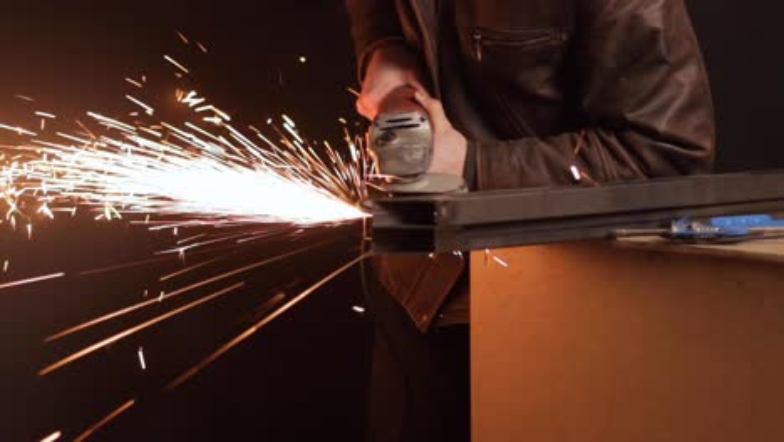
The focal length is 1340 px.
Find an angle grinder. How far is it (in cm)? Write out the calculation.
Location: (406, 148)
Endpoints: (387, 96), (424, 193)
Span in the image = √((424 - 387)² + (193 - 96)²) = 104 px
Actual span ≈ 13.5 cm
Depth = focal length · actual span / span in the image = 1340 · 13.5 / 104 = 173.9 cm
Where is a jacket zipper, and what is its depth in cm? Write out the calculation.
Location: (511, 42)
Endpoints: (474, 44), (565, 37)
Span in the image = √((565 - 474)² + (44 - 37)²) = 91 px
Actual span ≈ 14.0 cm
Depth = focal length · actual span / span in the image = 1340 · 14.0 / 91 = 206.2 cm
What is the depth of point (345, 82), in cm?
282.1
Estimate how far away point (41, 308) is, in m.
2.56
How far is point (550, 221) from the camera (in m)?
1.69
